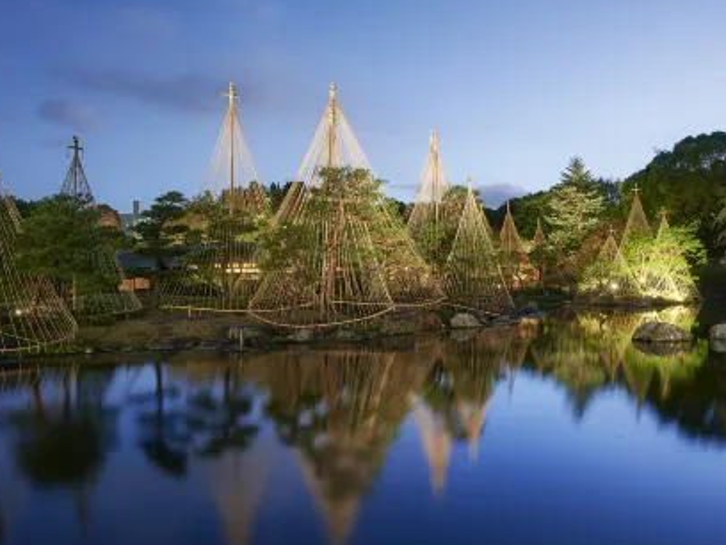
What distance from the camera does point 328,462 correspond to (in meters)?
10.8

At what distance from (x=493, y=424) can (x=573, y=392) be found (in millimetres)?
3755

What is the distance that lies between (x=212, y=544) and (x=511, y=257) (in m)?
36.7

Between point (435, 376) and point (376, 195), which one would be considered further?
point (376, 195)

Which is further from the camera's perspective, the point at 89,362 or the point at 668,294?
the point at 668,294

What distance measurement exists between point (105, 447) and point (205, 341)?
1017 centimetres

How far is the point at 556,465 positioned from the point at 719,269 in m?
42.4

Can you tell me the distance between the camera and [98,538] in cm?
800

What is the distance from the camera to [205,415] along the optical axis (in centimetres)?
1350

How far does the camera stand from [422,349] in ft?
72.7

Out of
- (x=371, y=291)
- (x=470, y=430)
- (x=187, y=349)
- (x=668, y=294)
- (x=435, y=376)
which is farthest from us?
(x=668, y=294)

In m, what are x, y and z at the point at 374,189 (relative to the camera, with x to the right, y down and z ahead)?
(0.42, -2.84, 24.38)

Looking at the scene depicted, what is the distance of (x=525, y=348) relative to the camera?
23137mm

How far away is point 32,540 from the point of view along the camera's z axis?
7.97 m

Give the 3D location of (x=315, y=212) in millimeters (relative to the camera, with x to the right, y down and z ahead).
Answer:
(-1549, -2007, 24008)

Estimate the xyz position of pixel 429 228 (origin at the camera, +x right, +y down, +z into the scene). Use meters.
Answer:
(3.51, -2.28, 36.97)

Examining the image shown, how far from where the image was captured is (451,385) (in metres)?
16.7

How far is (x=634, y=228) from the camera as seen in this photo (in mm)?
41760

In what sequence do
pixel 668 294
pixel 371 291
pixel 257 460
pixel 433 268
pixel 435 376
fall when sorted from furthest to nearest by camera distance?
1. pixel 668 294
2. pixel 433 268
3. pixel 371 291
4. pixel 435 376
5. pixel 257 460

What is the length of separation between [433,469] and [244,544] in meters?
3.50

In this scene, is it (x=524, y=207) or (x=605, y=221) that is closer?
(x=605, y=221)

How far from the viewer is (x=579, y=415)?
46.1ft

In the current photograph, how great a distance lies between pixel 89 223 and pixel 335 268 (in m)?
8.22
